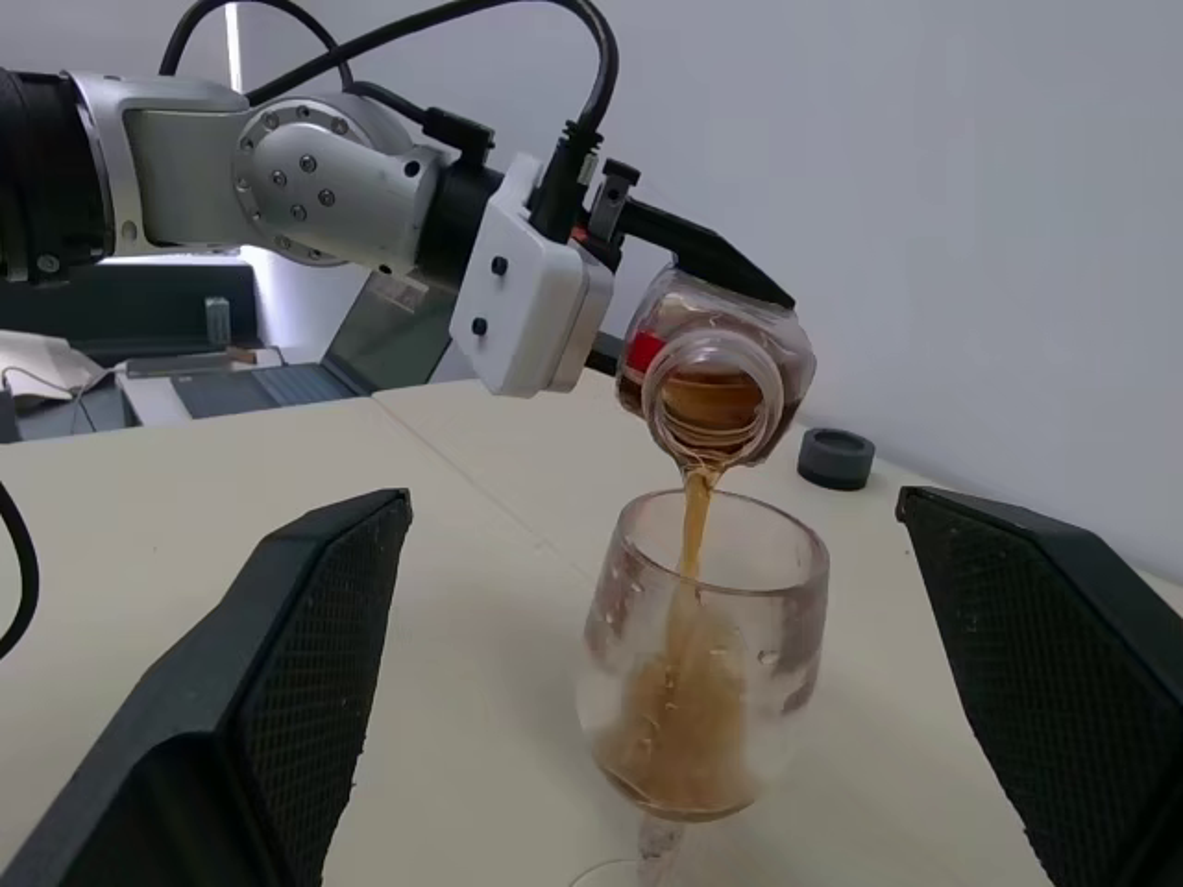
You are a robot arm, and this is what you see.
How far should the jaws open to grab the small dark cap, in cm? Leave out the unit.

6.0

